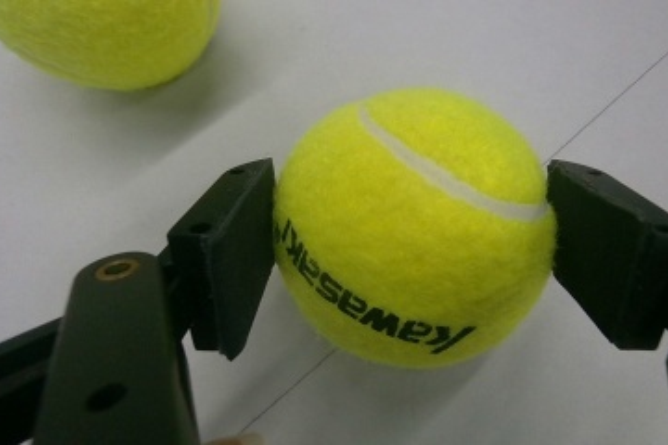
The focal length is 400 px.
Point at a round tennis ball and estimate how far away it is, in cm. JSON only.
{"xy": [414, 221], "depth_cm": 8.1}
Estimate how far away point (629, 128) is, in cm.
15.9
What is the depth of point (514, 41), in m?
0.166
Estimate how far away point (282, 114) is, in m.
0.145
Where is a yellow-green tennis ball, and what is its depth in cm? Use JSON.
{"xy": [110, 43], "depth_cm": 10.5}
